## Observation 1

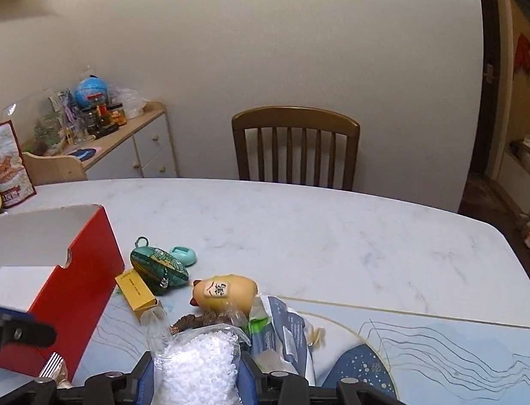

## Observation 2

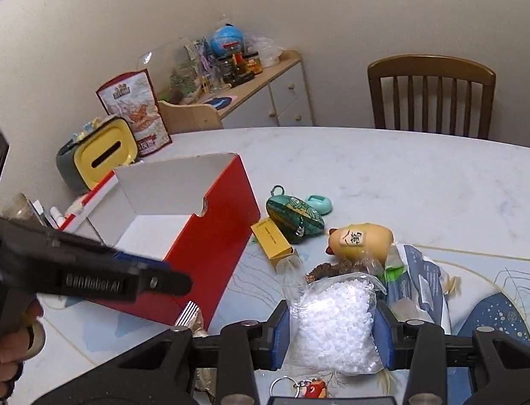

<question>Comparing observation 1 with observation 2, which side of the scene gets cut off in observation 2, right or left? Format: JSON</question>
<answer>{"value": "right"}</answer>
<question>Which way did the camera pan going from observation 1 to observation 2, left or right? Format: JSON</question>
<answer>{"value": "left"}</answer>
